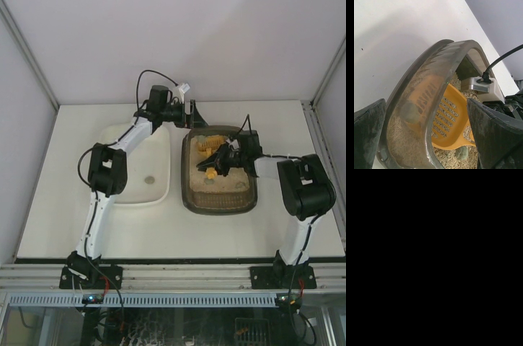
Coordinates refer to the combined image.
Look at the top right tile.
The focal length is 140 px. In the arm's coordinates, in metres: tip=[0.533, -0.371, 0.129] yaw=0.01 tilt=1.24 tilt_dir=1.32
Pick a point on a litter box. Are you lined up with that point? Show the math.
Litter box: at (430, 59)
Going straight down, the gripper lands at: (424, 102)
Gap right in the image ≈ 0.034 m
Gap up in the image ≈ 0.073 m
Image right, in the arm's axes = (cos(yaw), sin(yaw)) = (cos(0.01), sin(0.01)) = (1.000, 0.010)
Image up, in the arm's axes = (-sin(yaw), cos(yaw)) = (-0.010, 1.000)
Move = gap right × image right + gap up × image up = 0.034 × (1.000, 0.010) + 0.073 × (-0.010, 1.000) = (0.033, 0.073) m
New position = tip + move = (0.533, -0.371) + (0.033, 0.073) = (0.566, -0.298) m
Length of the move = √(0.033² + 0.073²) = 0.080 m
Lined up (within 0.02 m)? 0.080 ≥ 0.02, so no
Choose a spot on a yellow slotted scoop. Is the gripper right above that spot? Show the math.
Yellow slotted scoop: at (449, 116)
Going straight down, the gripper lands at: (424, 102)
Gap right in the image ≈ 0.098 m
Gap up in the image ≈ -0.011 m
Image right, in the arm's axes = (cos(yaw), sin(yaw)) = (cos(0.01), sin(0.01)) = (1.000, 0.010)
Image up, in the arm's axes = (-sin(yaw), cos(yaw)) = (-0.010, 1.000)
Move = gap right × image right + gap up × image up = 0.098 × (1.000, 0.010) + (-0.011) × (-0.010, 1.000) = (0.098, -0.010) m
New position = tip + move = (0.533, -0.371) + (0.098, -0.010) = (0.631, -0.381) m
Length of the move = √(0.098² + (-0.010)²) = 0.099 m
Lined up (within 0.02 m)? 0.099 ≥ 0.02, so no
